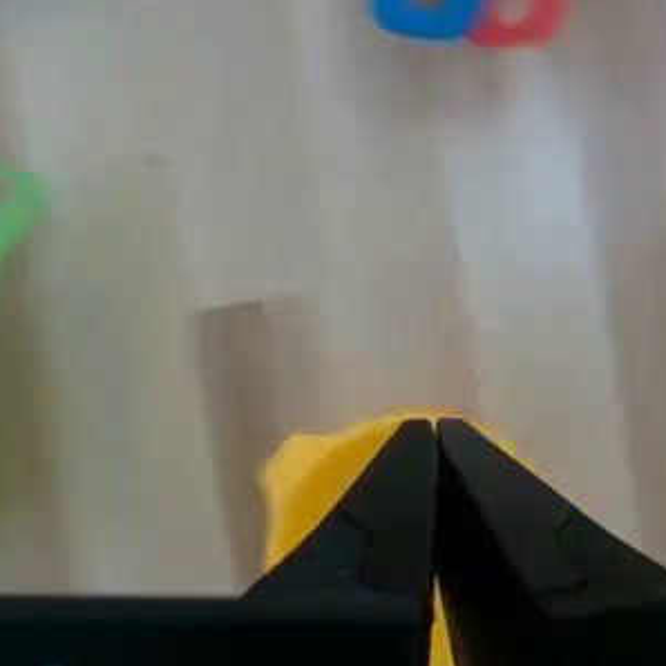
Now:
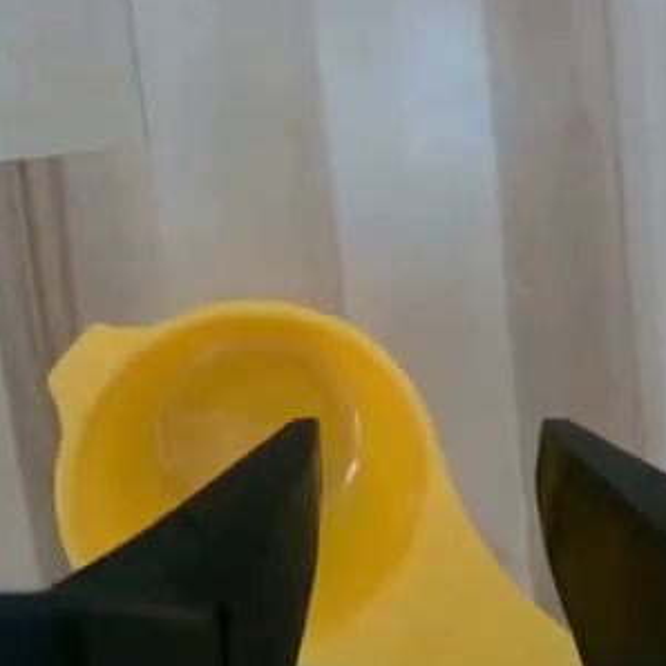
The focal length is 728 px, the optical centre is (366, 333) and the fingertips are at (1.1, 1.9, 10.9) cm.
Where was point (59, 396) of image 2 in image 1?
[273, 484]
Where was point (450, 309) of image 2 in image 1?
[569, 403]
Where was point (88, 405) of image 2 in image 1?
[290, 490]
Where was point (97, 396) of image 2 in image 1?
[297, 483]
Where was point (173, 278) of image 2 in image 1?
[341, 392]
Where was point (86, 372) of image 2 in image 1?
[291, 467]
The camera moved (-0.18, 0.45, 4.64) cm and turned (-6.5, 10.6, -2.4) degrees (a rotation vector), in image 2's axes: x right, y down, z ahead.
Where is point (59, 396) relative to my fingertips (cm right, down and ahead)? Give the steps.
Same point in image 1: (273, 484)
Lens distortion: small
With the camera's turn undone = (273, 484) rotated by (6.5, -10.6, 2.4) degrees = (129, 397)
Disparity in x = 129 - 59 = 70 px
Pixels from centre = 129 - 366 = -237 px
Depth = (focal length * move right - pixels from centre * move ahead) / disparity = (728 * (-0.18) - (-237) * 4.64) / 70 = (-131.04 - (-1099.68)) / 70 = 968.64 / 70 = 13.8 cm
Right of the camera = (x - centre x) * depth / focal length = (59 - 366) * 13.8 / 728 = -5.8 cm
Down from the camera = (y - centre y) * depth / focal length = (396 - 333) * 13.8 / 728 = 1.2 cm
Offset = (right, down, depth) - fingertips = (-5.8, 1.2, 13.8) - (1.1, 1.9, 10.9) = (-6.9, -0.7, 2.9) cm
Between the fingers? no
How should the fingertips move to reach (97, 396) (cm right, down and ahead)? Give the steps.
Same point in image 1: (297, 483)
Lens distortion: small
With the camera's turn undone = (297, 483) rotated by (6.5, -10.6, 2.4) degrees = (155, 396)
Disparity in x = 155 - 97 = 58 px
Pixels from centre = 155 - 366 = -211 px
Depth = (focal length * move right - pixels from centre * move ahead) / disparity = (728 * (-0.18) - (-211) * 4.64) / 58 = (-131.04 - (-979.04)) / 58 = 848 / 58 = 14.6 cm
Right of the camera = (x - centre x) * depth / focal length = (97 - 366) * 14.6 / 728 = -5.4 cm
Down from the camera = (y - centre y) * depth / focal length = (396 - 333) * 14.6 / 728 = 1.3 cm
Offset = (right, down, depth) - fingertips = (-5.4, 1.3, 14.6) - (1.1, 1.9, 10.9) = (-6.5, -0.6, 3.7) cm
Between the fingers? no
